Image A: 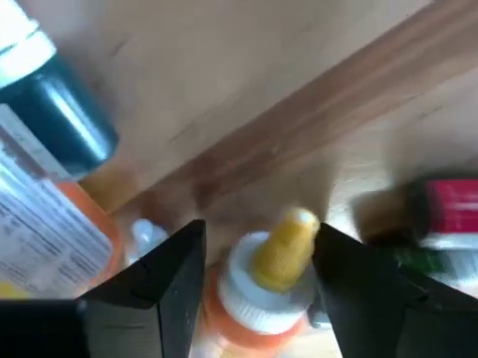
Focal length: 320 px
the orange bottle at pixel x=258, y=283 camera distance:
4in.
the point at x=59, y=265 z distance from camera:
3in.
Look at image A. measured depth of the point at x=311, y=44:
3in.
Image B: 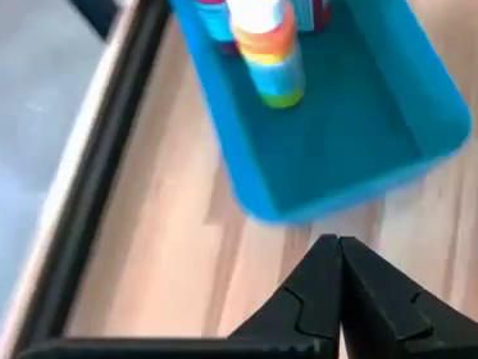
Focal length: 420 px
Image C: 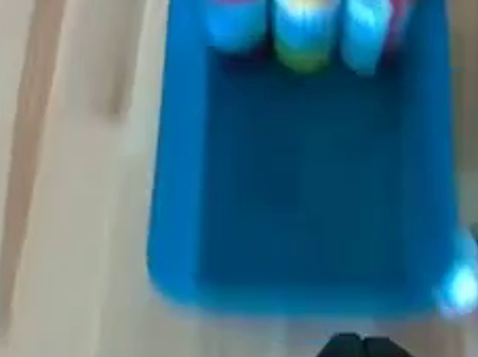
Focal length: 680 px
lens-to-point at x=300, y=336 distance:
13in.
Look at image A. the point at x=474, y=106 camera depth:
3in.
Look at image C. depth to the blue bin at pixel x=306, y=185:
14in.
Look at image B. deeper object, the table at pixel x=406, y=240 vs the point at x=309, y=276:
The table at pixel x=406, y=240.
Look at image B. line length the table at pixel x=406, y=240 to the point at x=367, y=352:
8in.
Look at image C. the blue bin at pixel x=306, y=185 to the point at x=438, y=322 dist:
4in.
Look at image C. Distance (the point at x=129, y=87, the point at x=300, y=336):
6in.
